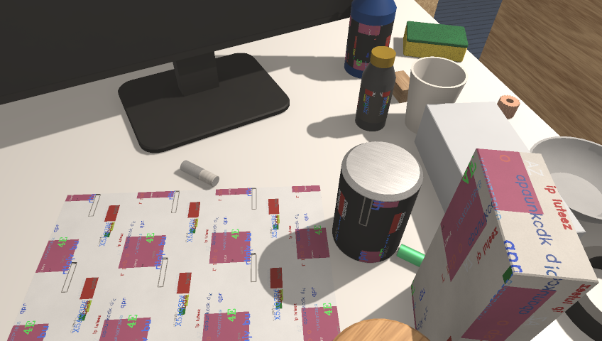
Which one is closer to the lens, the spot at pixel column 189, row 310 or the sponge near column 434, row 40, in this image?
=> The spot at pixel column 189, row 310 is in front.
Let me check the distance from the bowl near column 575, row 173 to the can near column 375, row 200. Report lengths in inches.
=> They're about 13.0 inches apart.
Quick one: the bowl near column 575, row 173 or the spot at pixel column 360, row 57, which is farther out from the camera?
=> It would be the spot at pixel column 360, row 57.
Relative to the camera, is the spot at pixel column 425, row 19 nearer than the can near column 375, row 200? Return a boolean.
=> False
